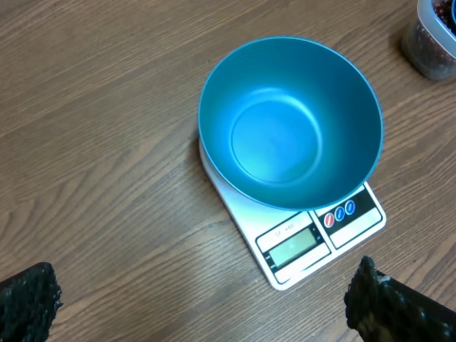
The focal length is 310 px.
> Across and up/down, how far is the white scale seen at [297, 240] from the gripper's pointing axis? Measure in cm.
9.5 right, 13.9 down
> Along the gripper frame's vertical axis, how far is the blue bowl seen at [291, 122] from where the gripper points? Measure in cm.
2.9 down
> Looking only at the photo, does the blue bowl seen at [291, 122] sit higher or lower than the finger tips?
higher
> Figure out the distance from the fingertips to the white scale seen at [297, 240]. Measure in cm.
25.6
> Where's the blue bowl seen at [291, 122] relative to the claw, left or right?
right
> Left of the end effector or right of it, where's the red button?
right
